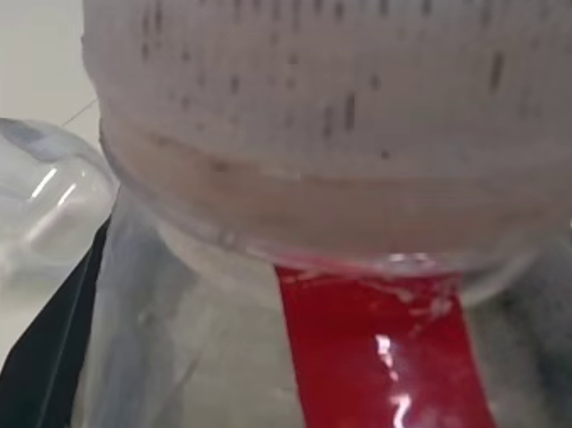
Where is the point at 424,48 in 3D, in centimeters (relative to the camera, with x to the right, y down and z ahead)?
(1.4, -1.6, 6.4)

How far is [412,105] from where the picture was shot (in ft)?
0.219

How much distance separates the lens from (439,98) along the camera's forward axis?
0.067 metres

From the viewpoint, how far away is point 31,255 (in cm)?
25.5

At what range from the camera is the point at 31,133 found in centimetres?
26.0

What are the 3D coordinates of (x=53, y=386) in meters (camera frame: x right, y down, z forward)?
(-0.023, 0.017, 0.066)

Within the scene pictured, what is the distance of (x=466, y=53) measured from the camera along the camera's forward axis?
0.214 feet

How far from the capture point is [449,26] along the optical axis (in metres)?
0.064

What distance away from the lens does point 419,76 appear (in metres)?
0.066

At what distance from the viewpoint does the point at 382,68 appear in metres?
0.065

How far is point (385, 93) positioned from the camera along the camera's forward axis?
2.60 inches

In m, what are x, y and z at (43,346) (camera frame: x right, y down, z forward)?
(-0.026, 0.014, 0.070)
